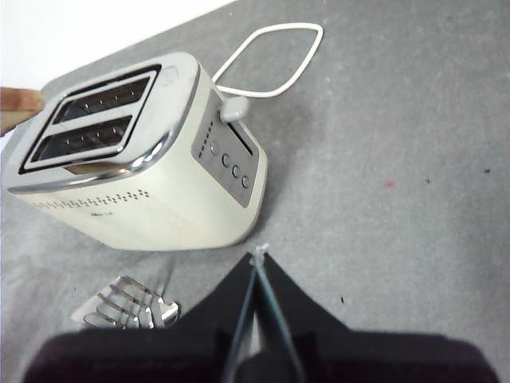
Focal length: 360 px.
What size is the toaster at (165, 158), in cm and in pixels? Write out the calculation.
Physical span ≈ 28.7 cm
Opposite edges: (51, 99), (259, 207)
Apparent span = √((259 − 51)² + (207 − 99)²) = 234 px
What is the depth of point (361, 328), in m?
0.33
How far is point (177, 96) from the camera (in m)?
0.32
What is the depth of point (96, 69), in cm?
90.9
